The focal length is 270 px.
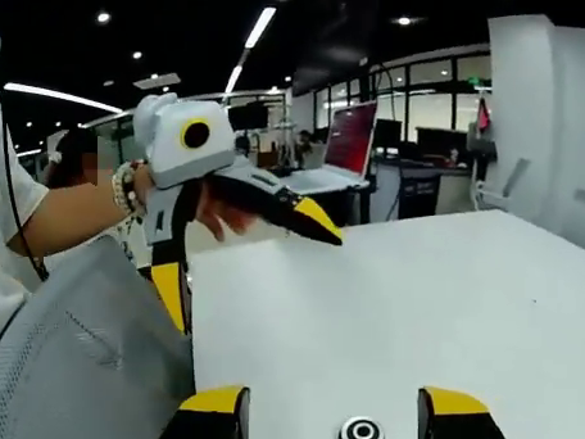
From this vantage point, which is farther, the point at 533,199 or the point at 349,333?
the point at 533,199

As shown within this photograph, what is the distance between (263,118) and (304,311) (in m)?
2.952

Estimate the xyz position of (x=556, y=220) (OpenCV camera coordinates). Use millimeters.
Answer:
(1579, -65, 1071)

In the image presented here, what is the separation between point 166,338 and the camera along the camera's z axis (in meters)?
0.310

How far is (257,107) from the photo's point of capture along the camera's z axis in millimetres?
2980

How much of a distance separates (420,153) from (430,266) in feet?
6.731

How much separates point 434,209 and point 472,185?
40.0 centimetres

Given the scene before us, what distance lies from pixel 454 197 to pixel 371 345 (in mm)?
2065

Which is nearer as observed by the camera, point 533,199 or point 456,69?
point 533,199

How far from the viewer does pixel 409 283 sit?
44.5cm

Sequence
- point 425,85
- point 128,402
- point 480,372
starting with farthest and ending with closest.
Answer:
point 425,85
point 480,372
point 128,402

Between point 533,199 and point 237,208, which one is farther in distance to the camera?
point 533,199

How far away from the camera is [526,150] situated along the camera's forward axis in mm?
1341

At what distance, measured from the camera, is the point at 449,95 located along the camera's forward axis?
2.578 m

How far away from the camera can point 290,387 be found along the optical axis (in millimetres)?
264

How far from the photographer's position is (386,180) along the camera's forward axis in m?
1.910

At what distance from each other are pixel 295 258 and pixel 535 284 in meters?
0.526

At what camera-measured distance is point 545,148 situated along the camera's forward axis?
45.99 inches

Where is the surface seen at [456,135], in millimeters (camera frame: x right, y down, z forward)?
(1586, -903, 2277)

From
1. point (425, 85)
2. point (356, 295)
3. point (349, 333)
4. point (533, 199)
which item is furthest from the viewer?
point (425, 85)

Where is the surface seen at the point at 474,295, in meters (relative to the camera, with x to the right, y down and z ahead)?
(0.317, 0.129, 0.386)

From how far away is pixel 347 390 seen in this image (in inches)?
9.92

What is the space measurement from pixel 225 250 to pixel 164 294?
45.3 cm
